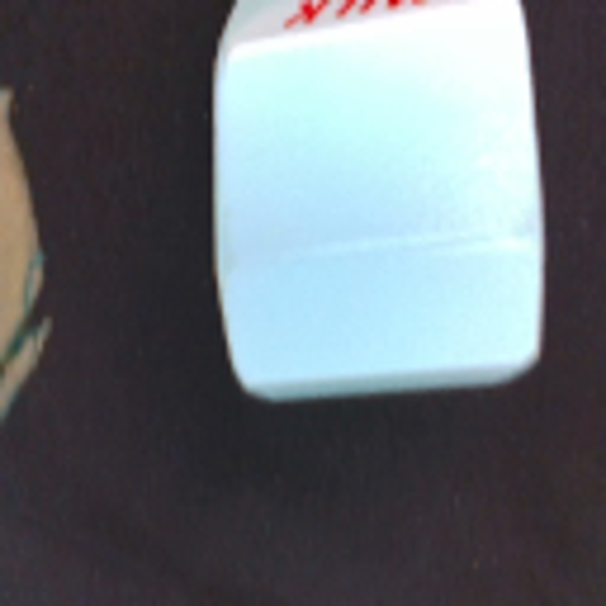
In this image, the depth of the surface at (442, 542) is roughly 7.9in.
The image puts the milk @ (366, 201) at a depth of 4.1in.
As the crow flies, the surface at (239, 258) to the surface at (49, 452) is 4.8in.
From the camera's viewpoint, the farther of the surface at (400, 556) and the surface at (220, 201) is the surface at (400, 556).
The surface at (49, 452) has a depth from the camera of 7.7in.
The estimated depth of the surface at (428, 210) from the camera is 4.0in.
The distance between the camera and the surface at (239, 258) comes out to 4.2in.
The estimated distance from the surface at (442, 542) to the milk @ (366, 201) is 5.0in.
